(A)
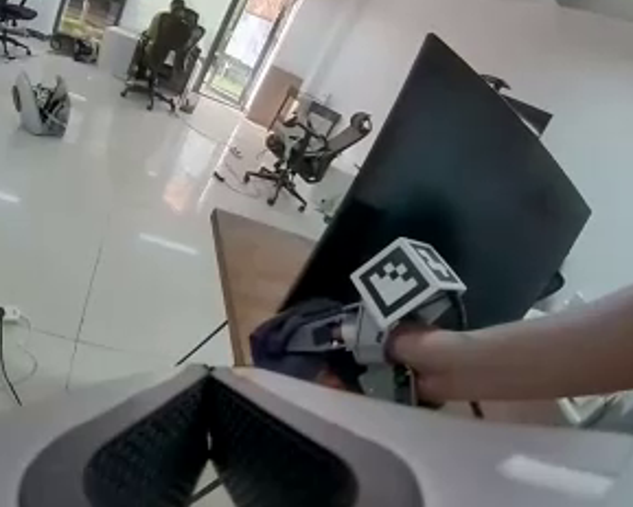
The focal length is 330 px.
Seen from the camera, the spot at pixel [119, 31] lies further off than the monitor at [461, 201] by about 2.47 m.
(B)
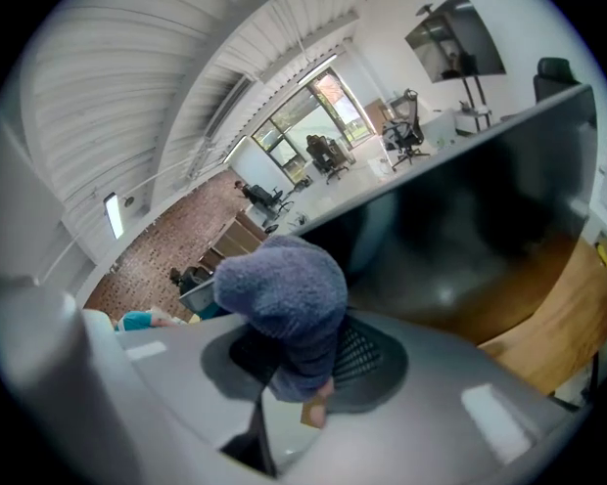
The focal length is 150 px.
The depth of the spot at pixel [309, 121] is 3.58 m.
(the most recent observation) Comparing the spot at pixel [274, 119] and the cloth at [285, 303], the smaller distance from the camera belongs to the cloth at [285, 303].
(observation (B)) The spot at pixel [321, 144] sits 2.64 m from the camera.
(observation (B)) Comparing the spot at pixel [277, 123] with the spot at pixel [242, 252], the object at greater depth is the spot at pixel [277, 123].
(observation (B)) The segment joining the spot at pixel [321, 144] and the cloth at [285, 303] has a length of 3.30 m.
